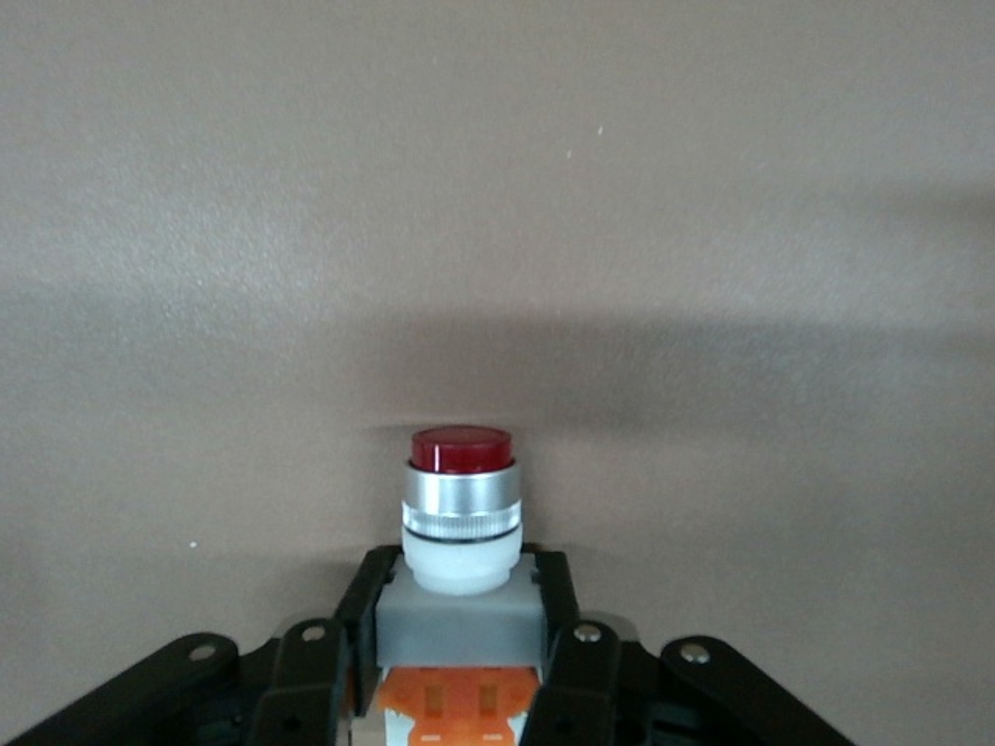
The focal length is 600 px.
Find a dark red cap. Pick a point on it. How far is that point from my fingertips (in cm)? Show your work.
Where the fingertips would meet: at (464, 607), depth ~ 16.4 cm
Dark red cap: at (454, 449), depth ~ 13.5 cm
Forward = object depth - fingertip depth = 13.5 - 16.4 = -2.9 cm
Right of the fingertips ~ 0.0 cm
Down from the fingertips ~ -4.7 cm
Total distance = sqrt(forward**2 + right**2 + down**2) = sqrt((-2.9)**2 + 0.0**2 + (-4.7)**2) = 5.5 cm
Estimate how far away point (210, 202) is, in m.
0.146
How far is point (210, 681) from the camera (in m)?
0.104
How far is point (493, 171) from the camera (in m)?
0.150
